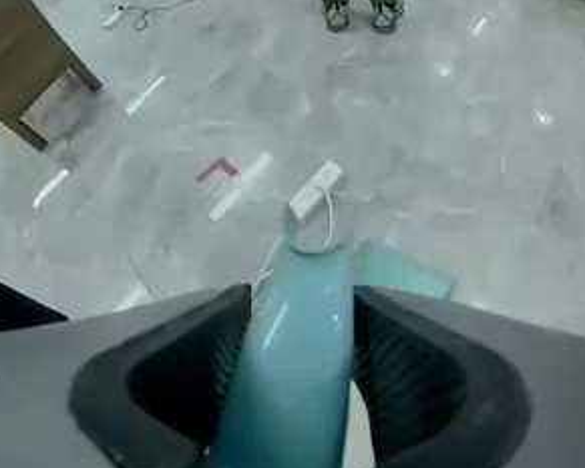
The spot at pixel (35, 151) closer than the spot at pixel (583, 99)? no
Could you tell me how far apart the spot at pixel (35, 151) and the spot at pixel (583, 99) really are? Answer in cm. ~234.7 cm
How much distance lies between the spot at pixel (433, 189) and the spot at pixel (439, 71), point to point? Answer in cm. ~45.4 cm
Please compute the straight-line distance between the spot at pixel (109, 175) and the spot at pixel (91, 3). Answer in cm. ~215.4 cm
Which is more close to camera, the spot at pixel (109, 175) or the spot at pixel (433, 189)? the spot at pixel (433, 189)
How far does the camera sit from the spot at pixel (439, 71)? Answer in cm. ~85.9 cm
